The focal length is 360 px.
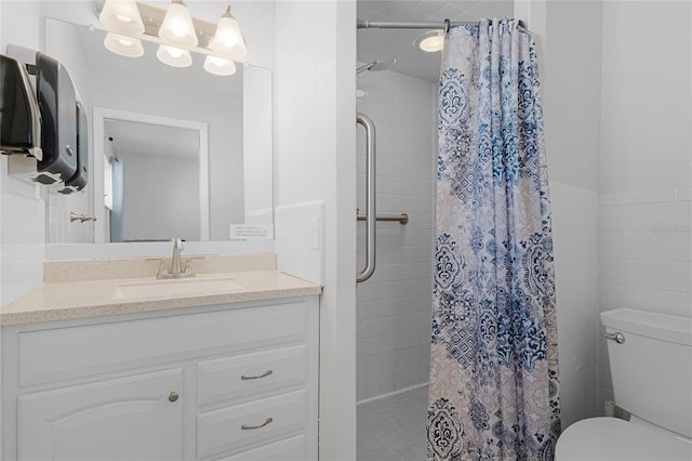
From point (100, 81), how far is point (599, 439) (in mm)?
2370

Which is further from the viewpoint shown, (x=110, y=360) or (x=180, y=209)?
(x=180, y=209)

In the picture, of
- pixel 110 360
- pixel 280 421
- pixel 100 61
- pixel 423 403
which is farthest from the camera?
pixel 423 403

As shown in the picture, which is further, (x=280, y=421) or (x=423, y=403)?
(x=423, y=403)

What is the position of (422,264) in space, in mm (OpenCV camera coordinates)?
(553, 247, 2645)

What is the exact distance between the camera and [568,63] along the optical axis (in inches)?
60.9

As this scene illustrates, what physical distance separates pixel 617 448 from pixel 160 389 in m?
1.45

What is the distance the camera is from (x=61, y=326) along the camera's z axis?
1.01m

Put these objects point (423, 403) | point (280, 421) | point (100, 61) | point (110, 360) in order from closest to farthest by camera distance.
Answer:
point (110, 360) < point (280, 421) < point (100, 61) < point (423, 403)

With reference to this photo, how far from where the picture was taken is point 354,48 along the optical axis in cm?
131

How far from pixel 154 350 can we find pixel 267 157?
1136 millimetres

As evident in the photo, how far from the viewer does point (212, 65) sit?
5.99 feet

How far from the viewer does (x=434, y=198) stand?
271 centimetres

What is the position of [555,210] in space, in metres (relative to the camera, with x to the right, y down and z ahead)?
(0.86, -0.08, 1.50)

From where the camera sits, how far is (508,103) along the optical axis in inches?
52.3

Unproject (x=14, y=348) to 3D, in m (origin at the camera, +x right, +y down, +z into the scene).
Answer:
(-0.87, 0.31, 0.96)

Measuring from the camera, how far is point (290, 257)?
169cm

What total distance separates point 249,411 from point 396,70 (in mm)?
2256

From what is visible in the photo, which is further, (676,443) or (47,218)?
(47,218)

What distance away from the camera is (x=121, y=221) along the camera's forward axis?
1.63 m

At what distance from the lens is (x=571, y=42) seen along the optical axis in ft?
5.09

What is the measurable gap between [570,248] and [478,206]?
539mm

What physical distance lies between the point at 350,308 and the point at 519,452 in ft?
2.64
